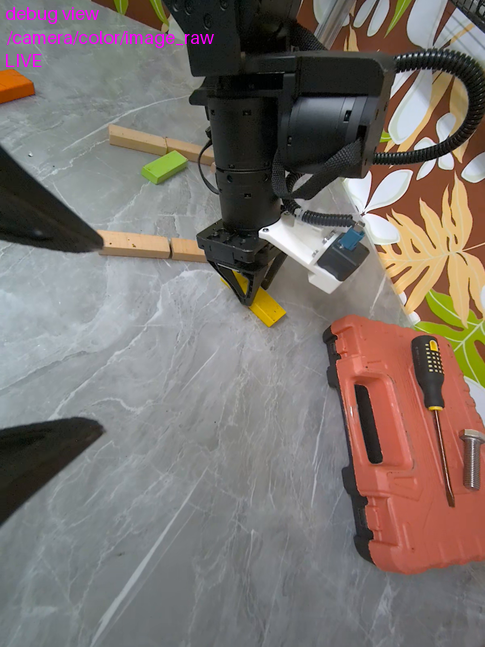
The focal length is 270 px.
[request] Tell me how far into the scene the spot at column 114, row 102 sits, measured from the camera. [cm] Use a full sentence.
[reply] Measured from the camera, the spot at column 114, row 102 is 45.4 centimeters away.
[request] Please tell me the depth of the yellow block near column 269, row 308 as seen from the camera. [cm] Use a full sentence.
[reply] From the lens, the yellow block near column 269, row 308 is about 36.2 centimeters away.
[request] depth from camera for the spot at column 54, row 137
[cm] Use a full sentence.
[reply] The spot at column 54, row 137 sits 37.3 centimeters from the camera.
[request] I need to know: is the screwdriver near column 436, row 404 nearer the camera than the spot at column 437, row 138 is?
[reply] Yes
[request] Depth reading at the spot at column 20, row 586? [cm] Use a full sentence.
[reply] The camera sees the spot at column 20, row 586 at a depth of 18.2 centimeters.
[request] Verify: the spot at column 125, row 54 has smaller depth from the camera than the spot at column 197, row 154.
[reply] No
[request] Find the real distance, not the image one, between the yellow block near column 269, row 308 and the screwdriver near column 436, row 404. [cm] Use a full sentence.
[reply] The yellow block near column 269, row 308 and the screwdriver near column 436, row 404 sit about 21.6 centimeters from each other.
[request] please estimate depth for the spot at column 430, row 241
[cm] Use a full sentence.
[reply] The distance from the camera to the spot at column 430, row 241 is 50.7 centimeters.
